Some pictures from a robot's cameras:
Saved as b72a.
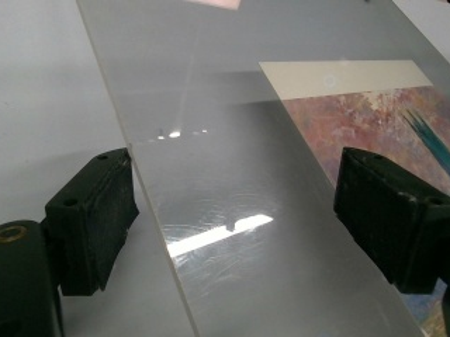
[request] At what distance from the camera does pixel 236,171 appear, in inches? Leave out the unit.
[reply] 5.5
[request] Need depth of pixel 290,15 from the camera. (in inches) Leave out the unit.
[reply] 8.0
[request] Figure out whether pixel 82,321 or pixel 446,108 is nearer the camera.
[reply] pixel 82,321
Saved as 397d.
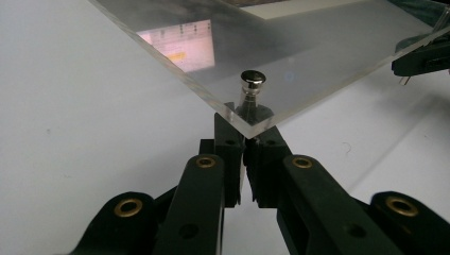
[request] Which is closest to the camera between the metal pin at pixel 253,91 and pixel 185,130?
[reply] metal pin at pixel 253,91
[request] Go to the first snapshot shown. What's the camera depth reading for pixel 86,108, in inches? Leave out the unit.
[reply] 4.7
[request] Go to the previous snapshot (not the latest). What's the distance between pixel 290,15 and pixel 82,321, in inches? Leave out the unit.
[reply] 8.1
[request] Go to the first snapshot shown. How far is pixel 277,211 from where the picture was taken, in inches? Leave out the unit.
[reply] 5.1
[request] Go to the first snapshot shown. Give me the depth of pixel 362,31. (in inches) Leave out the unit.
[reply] 9.5
